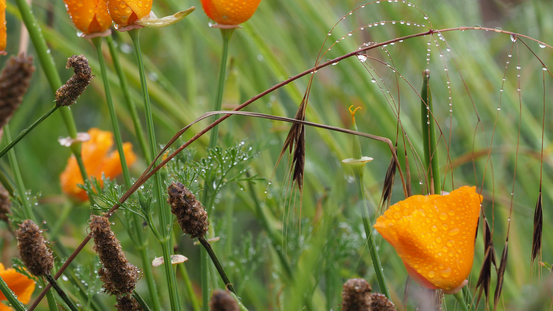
Q1. Looking at the poppy stem with dew at (112,111), how wide is it? (in cm)
A1. 0.2 cm

Q2. Checking: how far is the poppy stem with dew at (112,111) from my camera right now?
(a) 15.9 cm (b) 26.1 cm
A2. (b) 26.1 cm

